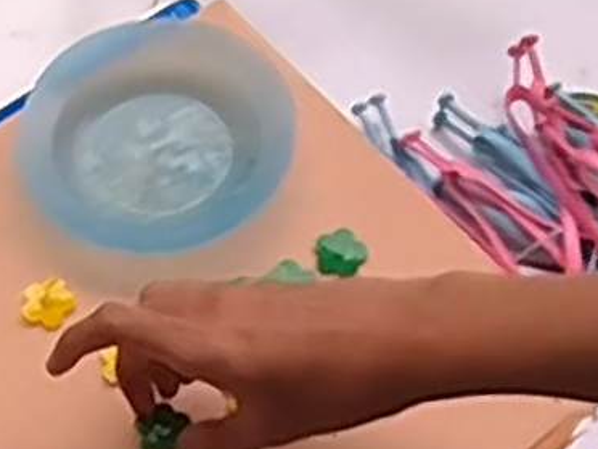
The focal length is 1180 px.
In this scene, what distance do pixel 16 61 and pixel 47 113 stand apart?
324mm

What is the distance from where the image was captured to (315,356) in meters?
0.425

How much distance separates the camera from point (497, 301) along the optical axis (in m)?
0.407

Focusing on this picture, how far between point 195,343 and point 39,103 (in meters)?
0.183

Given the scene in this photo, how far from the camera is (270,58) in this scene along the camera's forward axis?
0.583 m

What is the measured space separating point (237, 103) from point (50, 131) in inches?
3.56

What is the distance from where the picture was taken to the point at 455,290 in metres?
0.413

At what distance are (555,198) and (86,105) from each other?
371mm

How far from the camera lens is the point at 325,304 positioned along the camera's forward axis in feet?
1.408

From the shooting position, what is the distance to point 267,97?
56.1cm

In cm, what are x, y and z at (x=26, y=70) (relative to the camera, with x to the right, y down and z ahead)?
(-20.3, -11.4, 85.4)

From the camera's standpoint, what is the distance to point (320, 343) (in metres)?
0.424

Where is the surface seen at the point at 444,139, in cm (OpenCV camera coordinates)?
(10.1, -6.1, 85.3)

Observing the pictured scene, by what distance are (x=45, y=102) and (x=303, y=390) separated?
208 mm

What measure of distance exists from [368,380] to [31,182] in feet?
0.639

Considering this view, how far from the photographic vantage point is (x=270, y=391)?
432mm

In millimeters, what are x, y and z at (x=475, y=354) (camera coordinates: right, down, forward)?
(58, 43, 411)

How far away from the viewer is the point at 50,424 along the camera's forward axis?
502 millimetres
